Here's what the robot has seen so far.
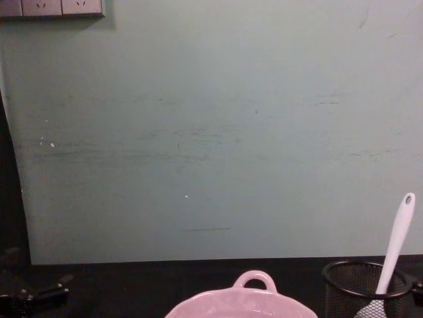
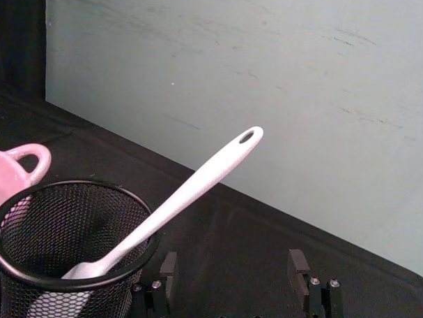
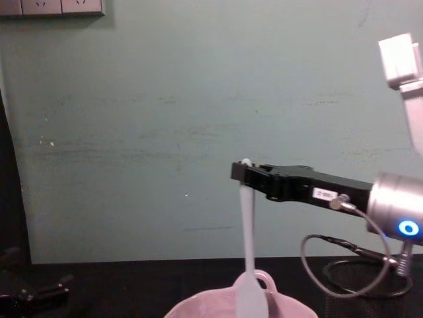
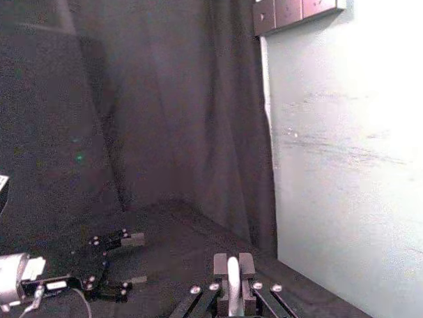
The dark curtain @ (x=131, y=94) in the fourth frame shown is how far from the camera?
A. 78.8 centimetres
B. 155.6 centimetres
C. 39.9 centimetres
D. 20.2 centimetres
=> A. 78.8 centimetres
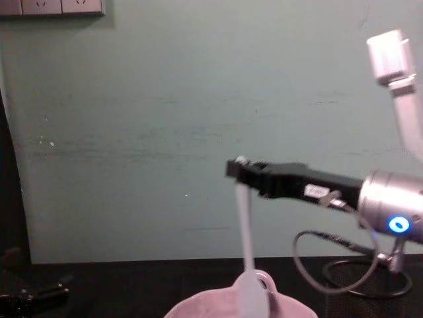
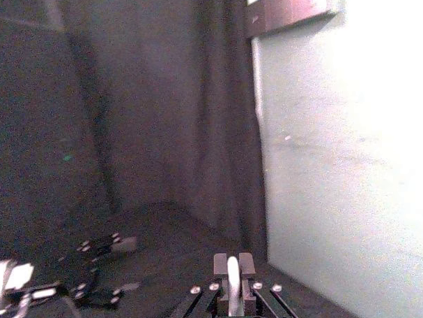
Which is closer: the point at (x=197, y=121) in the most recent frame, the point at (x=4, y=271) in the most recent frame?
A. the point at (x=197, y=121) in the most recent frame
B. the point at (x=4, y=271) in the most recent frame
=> B. the point at (x=4, y=271) in the most recent frame
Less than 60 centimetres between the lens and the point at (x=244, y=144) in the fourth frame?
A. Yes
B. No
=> B. No
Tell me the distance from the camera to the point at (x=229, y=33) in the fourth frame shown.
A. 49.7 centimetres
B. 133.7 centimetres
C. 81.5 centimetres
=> C. 81.5 centimetres
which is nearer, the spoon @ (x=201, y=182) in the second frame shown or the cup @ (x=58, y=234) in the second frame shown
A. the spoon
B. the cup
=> A. the spoon
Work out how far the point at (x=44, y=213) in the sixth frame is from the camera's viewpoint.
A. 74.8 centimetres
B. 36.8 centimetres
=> A. 74.8 centimetres
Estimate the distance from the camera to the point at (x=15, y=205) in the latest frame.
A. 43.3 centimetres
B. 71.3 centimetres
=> B. 71.3 centimetres
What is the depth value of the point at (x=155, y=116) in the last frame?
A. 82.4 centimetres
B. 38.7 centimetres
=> A. 82.4 centimetres
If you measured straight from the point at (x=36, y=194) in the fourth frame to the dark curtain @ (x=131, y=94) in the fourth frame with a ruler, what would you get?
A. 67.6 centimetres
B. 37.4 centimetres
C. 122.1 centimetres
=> B. 37.4 centimetres
